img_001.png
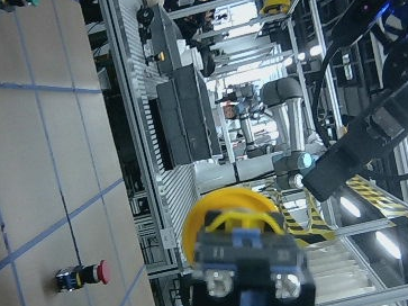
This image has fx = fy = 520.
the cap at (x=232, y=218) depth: 17 centimeters
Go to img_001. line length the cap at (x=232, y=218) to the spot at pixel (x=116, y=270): 103 centimeters
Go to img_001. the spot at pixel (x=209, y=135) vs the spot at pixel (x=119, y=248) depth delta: 93 centimeters
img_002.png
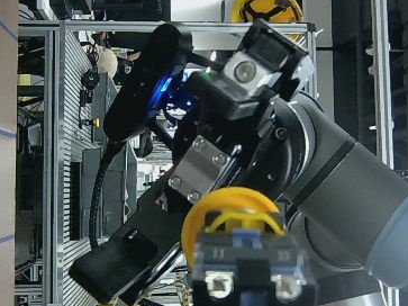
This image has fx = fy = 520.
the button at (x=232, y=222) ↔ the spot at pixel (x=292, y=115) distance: 13 centimeters
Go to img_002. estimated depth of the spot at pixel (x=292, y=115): 28 centimeters
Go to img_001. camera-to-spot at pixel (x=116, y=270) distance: 115 centimeters
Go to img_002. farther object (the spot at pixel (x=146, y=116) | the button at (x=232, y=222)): The spot at pixel (x=146, y=116)
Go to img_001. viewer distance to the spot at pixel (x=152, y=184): 195 centimeters
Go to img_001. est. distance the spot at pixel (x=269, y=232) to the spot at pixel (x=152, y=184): 180 centimeters
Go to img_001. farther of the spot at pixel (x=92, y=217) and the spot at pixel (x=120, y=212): The spot at pixel (x=120, y=212)
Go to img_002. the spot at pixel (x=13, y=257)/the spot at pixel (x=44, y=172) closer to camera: The spot at pixel (x=13, y=257)
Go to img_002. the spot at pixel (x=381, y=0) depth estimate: 132 centimeters
